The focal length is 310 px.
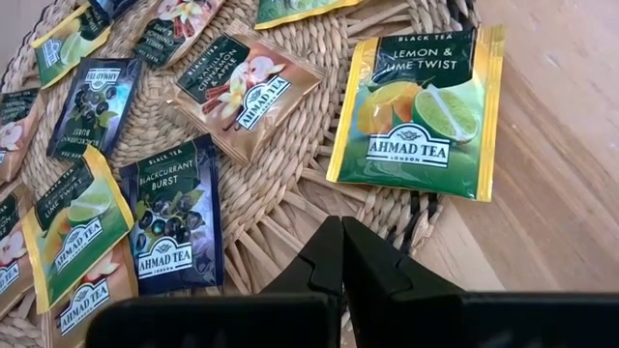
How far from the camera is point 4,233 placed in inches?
7.78

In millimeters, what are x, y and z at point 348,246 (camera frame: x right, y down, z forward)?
(9, 19, 85)

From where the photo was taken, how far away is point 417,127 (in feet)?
0.425

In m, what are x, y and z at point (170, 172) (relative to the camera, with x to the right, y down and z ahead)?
(-0.076, -0.002, 0.167)

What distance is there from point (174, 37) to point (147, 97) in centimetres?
4.3

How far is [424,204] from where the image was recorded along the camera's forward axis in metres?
0.126

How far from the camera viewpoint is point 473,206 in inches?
4.81

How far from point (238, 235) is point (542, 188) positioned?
0.415ft

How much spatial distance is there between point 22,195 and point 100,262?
98 millimetres

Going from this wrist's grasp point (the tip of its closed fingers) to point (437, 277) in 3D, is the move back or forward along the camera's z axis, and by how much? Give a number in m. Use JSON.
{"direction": "back", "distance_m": 0.045}

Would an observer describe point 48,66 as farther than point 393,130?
Yes

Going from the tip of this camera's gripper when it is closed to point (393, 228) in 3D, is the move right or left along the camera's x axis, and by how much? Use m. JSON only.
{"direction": "right", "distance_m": 0.022}

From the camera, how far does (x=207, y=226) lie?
0.491 ft

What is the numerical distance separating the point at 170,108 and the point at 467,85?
0.539ft

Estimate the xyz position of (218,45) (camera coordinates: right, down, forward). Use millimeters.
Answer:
(-57, -77, 187)

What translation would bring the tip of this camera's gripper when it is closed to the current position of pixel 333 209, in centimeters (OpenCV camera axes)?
(-0.2, -0.4, 3.0)

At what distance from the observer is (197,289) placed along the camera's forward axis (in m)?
0.146

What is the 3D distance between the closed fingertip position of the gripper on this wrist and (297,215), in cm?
3.7

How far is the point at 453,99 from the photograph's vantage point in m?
0.128

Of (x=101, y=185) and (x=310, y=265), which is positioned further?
(x=101, y=185)

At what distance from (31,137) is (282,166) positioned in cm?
19.6

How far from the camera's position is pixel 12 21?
0.311 meters

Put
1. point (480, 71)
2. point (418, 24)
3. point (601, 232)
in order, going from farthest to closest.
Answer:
1. point (418, 24)
2. point (480, 71)
3. point (601, 232)

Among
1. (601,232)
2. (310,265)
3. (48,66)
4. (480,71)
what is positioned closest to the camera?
(310,265)

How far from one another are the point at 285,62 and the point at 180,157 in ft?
0.248

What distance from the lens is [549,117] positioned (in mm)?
122

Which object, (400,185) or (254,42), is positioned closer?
(400,185)
